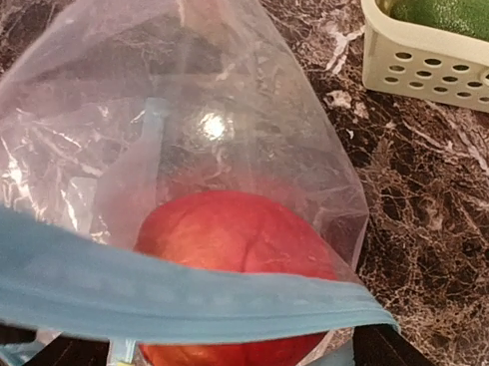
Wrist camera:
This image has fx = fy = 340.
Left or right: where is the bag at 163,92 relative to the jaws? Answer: left
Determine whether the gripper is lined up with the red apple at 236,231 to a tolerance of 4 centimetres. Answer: yes
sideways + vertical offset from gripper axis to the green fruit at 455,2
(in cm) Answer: right 11 centimetres; up 10 centimetres
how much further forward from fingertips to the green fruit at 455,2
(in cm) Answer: 9 centimetres
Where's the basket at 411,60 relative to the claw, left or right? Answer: right
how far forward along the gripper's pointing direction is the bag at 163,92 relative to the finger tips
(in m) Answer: 0.16 metres
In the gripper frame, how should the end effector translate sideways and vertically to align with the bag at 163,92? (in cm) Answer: left 5 centimetres; up 3 centimetres
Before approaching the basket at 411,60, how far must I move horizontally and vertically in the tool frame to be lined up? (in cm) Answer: right 8 centimetres; up 7 centimetres
